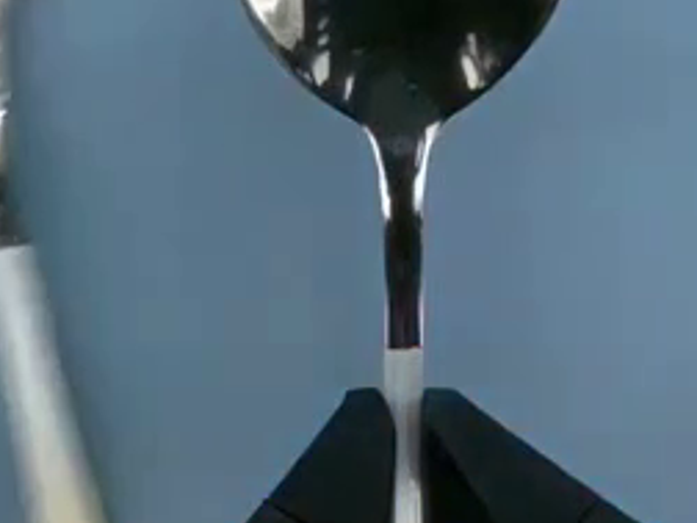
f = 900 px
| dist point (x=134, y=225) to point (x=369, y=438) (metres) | 0.051 |
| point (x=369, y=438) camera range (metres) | 0.090 |
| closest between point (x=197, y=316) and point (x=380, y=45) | point (x=380, y=45) |
